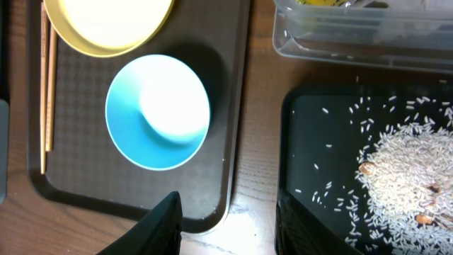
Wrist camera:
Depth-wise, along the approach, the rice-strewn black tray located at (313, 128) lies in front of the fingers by 0.154 m.
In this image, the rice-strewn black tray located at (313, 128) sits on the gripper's right.
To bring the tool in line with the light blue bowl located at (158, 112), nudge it left.
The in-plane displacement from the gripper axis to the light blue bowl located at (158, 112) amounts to 0.084 m left and 0.032 m down.
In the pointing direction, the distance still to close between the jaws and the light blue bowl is 0.196 m.
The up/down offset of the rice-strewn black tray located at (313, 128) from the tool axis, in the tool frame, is 0.034 m down.
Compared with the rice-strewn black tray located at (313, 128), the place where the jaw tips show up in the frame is lower.
